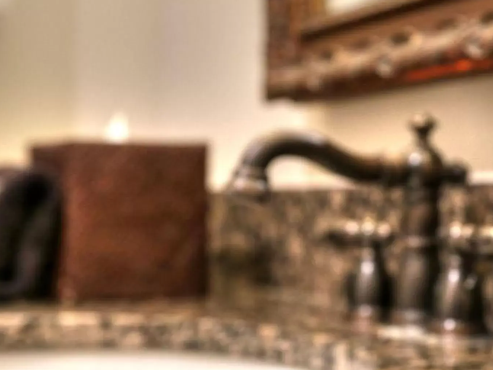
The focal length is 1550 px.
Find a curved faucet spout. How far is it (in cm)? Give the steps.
Pixel: (385, 173)
Opposite edges: (271, 134), (435, 234)
Size in pixels = √((435 - 271)² + (234 - 134)²) = 192 px
Real size ≈ 8.9 cm
Distance from the camera = focal length × real size / size in pixels = 1550 × 8.9 / 192 = 71.8 cm
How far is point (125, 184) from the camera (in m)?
0.873
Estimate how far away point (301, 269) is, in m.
0.881
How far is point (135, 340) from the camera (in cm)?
76.7
